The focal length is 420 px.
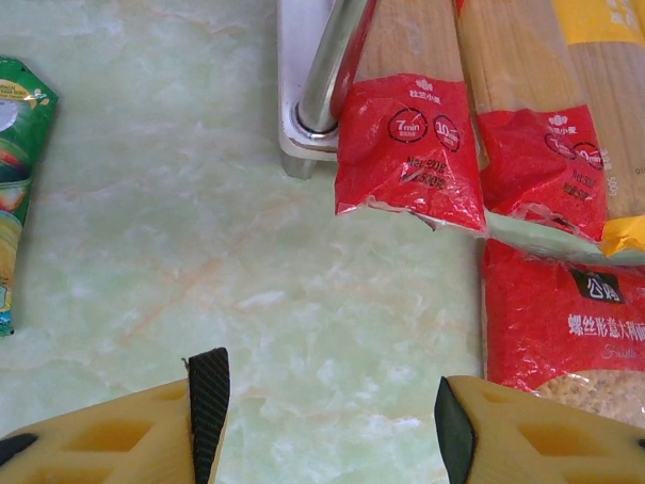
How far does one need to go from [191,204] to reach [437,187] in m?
0.161

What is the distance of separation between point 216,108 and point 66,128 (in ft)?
0.324

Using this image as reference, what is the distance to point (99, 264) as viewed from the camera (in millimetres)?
257

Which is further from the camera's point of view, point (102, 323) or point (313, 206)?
point (313, 206)

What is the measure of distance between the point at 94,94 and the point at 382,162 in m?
0.211

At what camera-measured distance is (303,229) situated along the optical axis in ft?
0.964

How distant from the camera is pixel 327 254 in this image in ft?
0.961

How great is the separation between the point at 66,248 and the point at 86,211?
0.026 meters

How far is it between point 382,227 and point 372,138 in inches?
4.04

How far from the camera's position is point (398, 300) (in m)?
0.295

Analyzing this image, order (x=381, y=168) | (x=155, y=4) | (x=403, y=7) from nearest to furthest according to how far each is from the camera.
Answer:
(x=381, y=168), (x=403, y=7), (x=155, y=4)

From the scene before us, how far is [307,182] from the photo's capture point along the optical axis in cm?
30.5

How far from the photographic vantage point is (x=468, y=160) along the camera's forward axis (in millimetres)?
224

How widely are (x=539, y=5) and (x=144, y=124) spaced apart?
278mm

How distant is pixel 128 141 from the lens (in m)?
0.283

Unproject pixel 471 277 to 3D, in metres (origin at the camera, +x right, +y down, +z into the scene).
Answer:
(0.113, 0.027, 0.314)

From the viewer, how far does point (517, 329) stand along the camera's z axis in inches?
10.73

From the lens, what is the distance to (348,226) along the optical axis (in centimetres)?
30.2

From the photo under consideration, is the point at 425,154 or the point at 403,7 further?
the point at 403,7

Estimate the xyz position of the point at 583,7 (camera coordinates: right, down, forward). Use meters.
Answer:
(0.187, -0.168, 0.293)

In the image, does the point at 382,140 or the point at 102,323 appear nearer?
the point at 382,140

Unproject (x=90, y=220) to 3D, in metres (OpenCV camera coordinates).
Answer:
(-0.145, -0.014, 0.263)

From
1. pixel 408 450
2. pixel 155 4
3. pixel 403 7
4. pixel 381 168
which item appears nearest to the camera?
pixel 381 168
